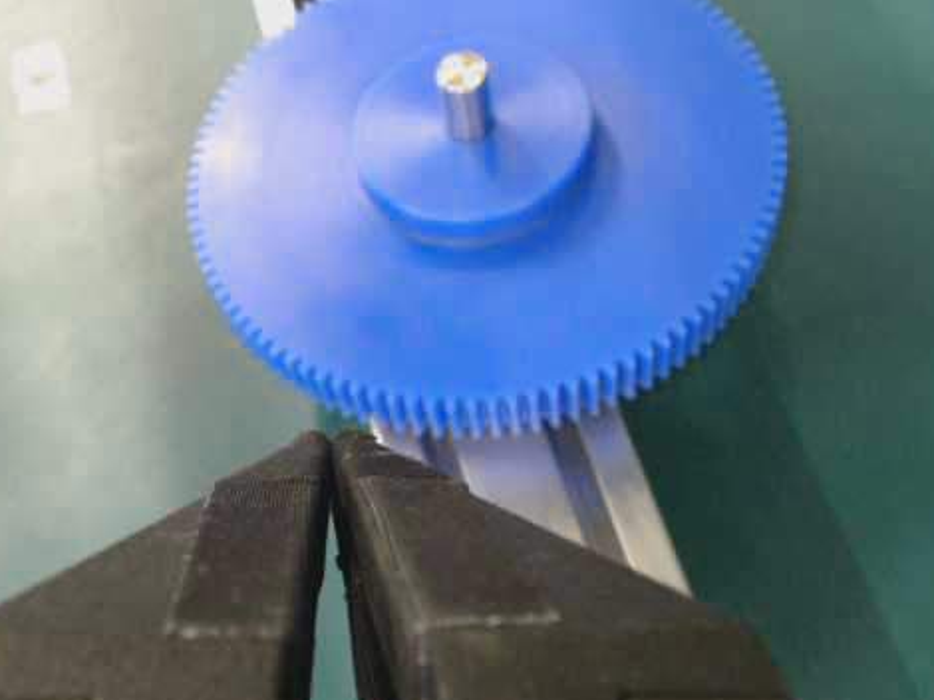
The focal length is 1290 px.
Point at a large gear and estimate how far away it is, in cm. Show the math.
Location: (509, 281)
Edge pixels: (208, 283), (778, 99)
Apparent size = √((778 − 208)² + (283 − 99)²) = 599 px
Real size ≈ 13.7 cm
Depth = focal length × real size / apparent size = 1290 × 13.7 / 599 = 29.5 cm
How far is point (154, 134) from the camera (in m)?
0.416
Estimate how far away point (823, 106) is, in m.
0.365
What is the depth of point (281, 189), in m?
0.310
